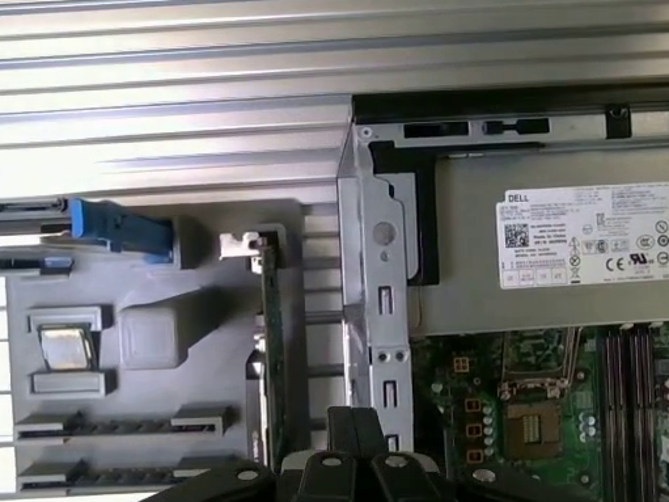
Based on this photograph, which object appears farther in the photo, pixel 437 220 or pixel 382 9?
pixel 382 9

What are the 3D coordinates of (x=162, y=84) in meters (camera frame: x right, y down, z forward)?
(-0.125, -0.121, 0.375)

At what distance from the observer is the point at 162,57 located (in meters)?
0.375

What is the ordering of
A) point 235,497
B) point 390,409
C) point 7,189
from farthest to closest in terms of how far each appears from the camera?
point 7,189
point 390,409
point 235,497

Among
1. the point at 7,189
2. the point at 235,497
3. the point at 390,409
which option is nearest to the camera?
the point at 235,497

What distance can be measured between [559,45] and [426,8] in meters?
0.100

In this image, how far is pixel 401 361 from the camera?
0.208 meters

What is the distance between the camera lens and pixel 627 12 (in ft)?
1.254

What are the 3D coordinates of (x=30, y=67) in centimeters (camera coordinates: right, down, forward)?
(-22.3, -13.5, 37.2)

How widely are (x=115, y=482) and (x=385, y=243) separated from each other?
0.925 ft

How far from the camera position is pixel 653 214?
0.229 meters

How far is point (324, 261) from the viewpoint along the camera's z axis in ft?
1.240

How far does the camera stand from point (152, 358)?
23.3 centimetres

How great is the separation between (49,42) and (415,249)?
329 mm

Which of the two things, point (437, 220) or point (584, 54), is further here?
point (584, 54)

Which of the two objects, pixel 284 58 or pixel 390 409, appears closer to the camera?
pixel 390 409

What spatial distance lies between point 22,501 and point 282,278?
25.6 cm

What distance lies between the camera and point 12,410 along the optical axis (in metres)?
0.363

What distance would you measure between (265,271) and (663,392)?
297mm

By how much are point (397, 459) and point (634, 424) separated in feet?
1.071

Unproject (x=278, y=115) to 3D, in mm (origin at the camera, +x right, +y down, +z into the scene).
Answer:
(-41, -98, 377)

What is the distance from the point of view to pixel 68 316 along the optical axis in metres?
0.357

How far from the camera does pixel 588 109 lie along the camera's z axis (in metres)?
0.217
